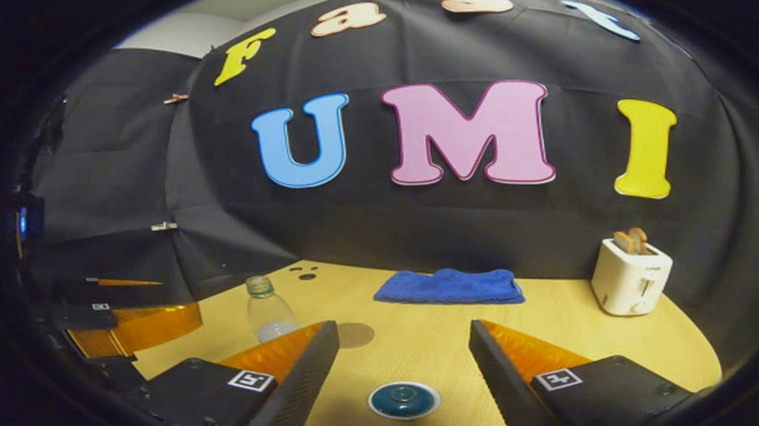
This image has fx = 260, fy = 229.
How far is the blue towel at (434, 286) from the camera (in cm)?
65.9
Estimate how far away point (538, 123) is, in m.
0.506
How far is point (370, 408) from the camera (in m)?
0.294
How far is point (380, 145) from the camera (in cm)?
63.1
